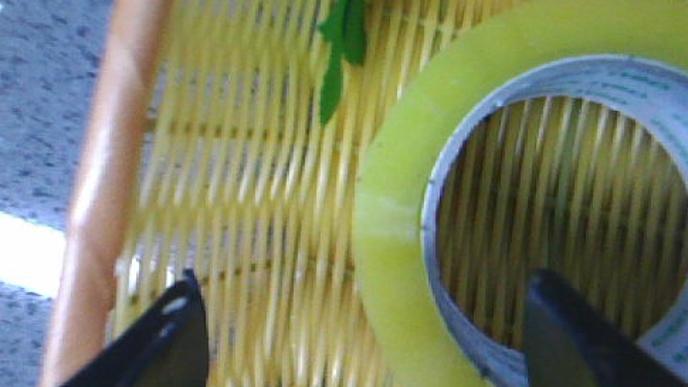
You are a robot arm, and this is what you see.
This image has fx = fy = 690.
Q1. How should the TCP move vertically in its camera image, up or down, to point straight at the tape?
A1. It's up.

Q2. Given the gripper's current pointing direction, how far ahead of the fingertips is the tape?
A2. It's 5.1 centimetres.

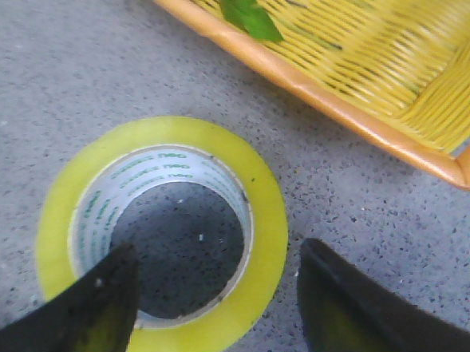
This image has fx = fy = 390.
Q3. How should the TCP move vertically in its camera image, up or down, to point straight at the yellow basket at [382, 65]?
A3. It's up.

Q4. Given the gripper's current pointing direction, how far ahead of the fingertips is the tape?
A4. It's 7.6 centimetres.

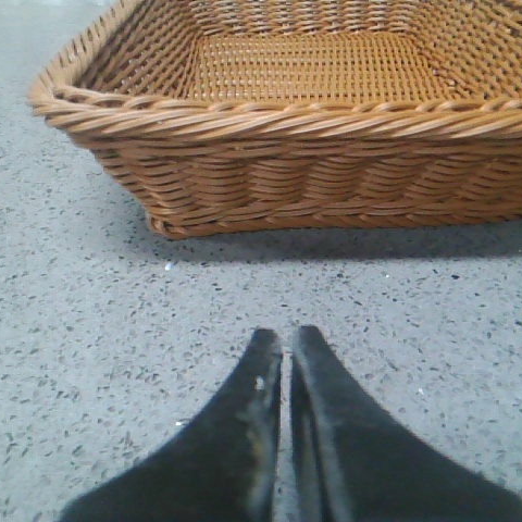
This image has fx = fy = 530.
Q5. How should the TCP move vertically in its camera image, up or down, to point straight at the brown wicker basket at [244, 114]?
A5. It's up.

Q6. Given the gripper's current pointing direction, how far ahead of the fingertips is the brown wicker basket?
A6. It's 7.6 centimetres.

